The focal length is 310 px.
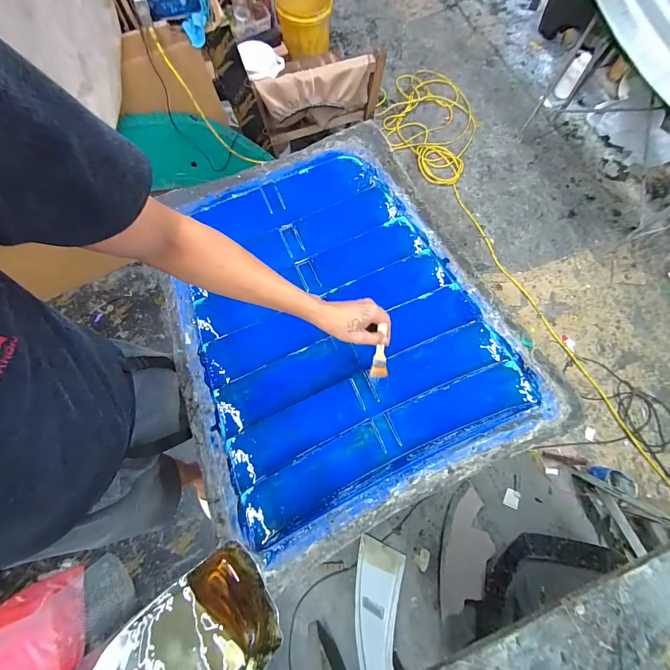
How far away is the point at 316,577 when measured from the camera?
1183 mm

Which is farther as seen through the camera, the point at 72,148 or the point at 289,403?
the point at 289,403

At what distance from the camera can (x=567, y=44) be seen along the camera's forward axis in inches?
70.18

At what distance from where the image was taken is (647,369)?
142.4 centimetres

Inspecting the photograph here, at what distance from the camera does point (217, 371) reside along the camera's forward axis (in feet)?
1.981

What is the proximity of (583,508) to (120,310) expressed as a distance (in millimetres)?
2170

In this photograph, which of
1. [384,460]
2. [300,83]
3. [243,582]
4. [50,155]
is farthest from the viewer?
[300,83]

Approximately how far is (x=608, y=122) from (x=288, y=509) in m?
2.391

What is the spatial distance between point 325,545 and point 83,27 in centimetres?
134.3

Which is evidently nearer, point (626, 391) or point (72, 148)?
point (72, 148)

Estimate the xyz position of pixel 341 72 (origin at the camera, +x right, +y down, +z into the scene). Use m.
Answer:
(0.022, -0.963, 1.157)

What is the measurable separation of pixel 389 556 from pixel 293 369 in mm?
1036

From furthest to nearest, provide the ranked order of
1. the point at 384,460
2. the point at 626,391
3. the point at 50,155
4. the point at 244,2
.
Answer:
the point at 244,2 > the point at 626,391 > the point at 384,460 > the point at 50,155

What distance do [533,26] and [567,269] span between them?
1.649m

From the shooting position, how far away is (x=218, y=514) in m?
0.536

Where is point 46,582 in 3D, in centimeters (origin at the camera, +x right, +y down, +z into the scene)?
(-104.1, 89.8, 112.8)

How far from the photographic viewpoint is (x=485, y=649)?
434 mm

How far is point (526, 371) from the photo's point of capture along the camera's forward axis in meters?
0.592

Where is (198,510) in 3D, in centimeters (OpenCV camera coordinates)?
(-53.4, 68.8, 121.7)

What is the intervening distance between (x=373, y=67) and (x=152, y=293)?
133.4 centimetres

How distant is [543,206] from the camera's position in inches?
64.85

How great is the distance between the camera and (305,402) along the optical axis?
606mm

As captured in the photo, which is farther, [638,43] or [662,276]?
[662,276]
